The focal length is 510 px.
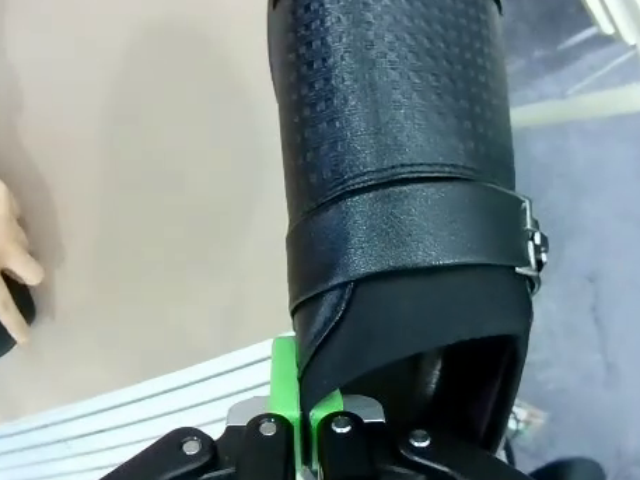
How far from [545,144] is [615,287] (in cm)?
47.4

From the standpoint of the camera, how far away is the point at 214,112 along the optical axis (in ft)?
1.155

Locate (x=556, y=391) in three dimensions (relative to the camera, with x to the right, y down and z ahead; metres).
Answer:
(0.724, 0.462, 1.398)

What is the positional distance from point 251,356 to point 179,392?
4.42 inches

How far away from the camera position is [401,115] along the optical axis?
0.113 metres

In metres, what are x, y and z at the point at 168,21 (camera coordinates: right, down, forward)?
(-0.108, -0.157, 0.333)

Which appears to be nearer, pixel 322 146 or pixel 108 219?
pixel 322 146

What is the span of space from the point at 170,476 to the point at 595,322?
4.910 ft

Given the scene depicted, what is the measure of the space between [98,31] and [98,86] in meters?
0.042

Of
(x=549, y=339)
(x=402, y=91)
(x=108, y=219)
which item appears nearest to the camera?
(x=402, y=91)

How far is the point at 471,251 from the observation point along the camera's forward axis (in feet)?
0.352

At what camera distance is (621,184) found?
119.1cm

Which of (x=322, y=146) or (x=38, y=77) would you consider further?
(x=38, y=77)

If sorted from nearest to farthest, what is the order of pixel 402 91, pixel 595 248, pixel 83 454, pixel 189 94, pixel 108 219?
pixel 402 91 < pixel 189 94 < pixel 108 219 < pixel 83 454 < pixel 595 248

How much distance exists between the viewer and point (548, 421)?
1438 mm

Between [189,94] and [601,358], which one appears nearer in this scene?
[189,94]

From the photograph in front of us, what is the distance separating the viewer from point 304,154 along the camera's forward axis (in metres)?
0.124

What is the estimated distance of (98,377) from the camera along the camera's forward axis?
43.5 centimetres

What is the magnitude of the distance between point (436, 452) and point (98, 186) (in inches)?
13.84

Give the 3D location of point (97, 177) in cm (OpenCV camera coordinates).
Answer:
(-17.5, -4.9, 37.3)

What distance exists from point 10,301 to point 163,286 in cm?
12.8

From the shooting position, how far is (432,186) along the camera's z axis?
0.362 ft

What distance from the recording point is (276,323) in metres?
0.401
